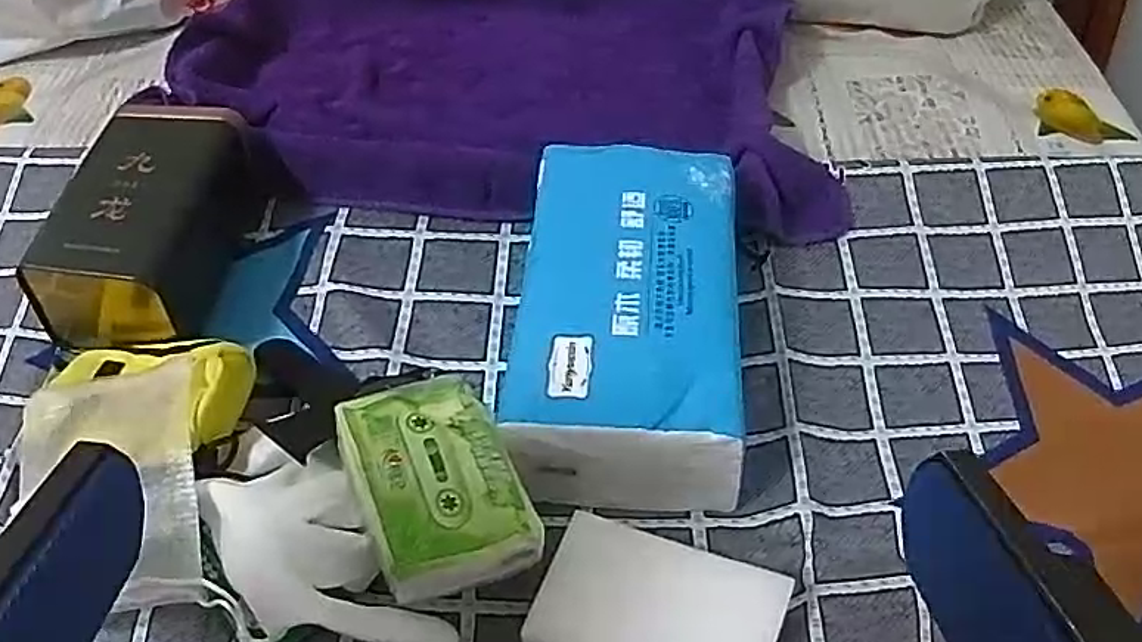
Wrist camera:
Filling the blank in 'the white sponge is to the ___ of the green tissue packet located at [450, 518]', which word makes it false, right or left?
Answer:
left
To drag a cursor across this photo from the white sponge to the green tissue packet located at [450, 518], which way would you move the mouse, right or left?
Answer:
left
